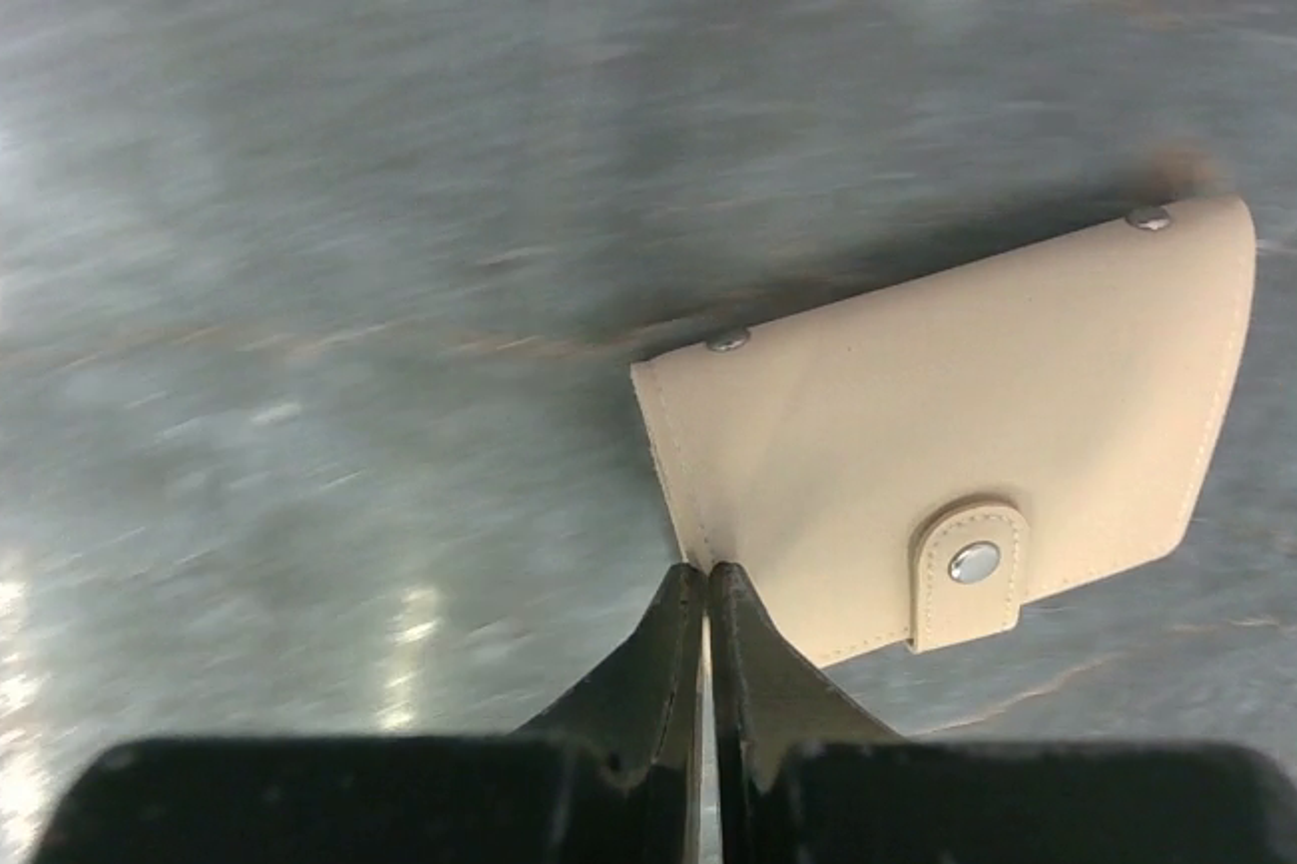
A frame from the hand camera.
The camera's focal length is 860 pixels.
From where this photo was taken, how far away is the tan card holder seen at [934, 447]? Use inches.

Approximately 5.7 in.

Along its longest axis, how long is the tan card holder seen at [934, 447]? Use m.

Maybe 0.103 m.

